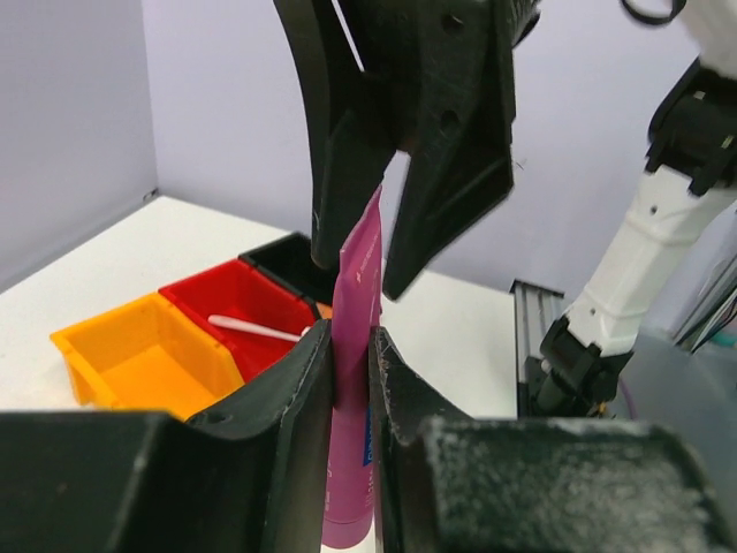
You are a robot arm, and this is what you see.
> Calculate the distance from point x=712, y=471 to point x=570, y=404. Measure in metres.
0.206 metres
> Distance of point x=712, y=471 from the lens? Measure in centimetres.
56.2 centimetres
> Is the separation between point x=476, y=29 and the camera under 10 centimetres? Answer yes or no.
no
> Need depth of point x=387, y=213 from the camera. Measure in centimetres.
82.7 centimetres
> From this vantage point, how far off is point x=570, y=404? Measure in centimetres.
54.7 centimetres
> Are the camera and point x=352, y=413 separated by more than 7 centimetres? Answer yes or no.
yes
